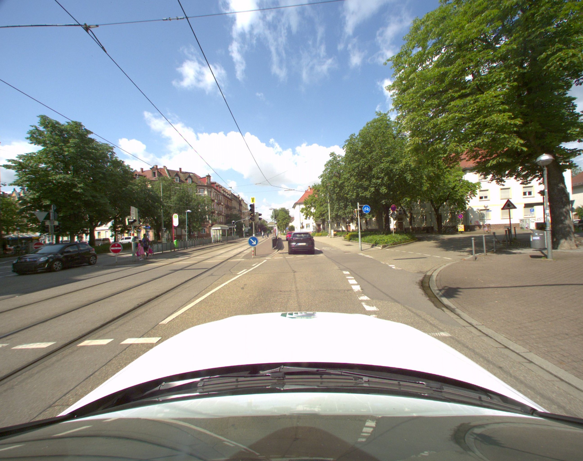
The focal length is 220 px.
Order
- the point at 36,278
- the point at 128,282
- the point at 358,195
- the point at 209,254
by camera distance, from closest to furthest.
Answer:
1. the point at 128,282
2. the point at 36,278
3. the point at 209,254
4. the point at 358,195

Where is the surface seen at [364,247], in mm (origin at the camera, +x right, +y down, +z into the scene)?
(5707, 1468, 17960)

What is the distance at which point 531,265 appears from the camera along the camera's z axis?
6.94 metres

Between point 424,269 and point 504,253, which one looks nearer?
point 424,269

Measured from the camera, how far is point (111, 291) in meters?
6.26

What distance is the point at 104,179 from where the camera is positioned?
23.2m

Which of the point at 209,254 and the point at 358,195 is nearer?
the point at 209,254

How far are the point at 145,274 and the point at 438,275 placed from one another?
10771 mm

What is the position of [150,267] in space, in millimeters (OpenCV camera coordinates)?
(-7287, 1918, 10955)

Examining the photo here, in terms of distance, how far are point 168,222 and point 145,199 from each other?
981 cm

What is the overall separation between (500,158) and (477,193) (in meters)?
30.2

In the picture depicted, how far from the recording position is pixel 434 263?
28.8ft

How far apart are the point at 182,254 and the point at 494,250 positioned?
20211 millimetres

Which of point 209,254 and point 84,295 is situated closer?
point 84,295

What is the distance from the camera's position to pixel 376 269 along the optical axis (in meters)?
8.13

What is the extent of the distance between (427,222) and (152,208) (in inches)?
1931

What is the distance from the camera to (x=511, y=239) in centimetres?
1487

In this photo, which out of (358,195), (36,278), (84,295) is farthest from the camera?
(358,195)

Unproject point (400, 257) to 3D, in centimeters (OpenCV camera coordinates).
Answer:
(529, 138, 1100)

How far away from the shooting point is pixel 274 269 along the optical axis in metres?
8.88

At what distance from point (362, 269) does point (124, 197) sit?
103 feet

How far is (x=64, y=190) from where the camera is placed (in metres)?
20.7

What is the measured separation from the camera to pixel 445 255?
10648 millimetres
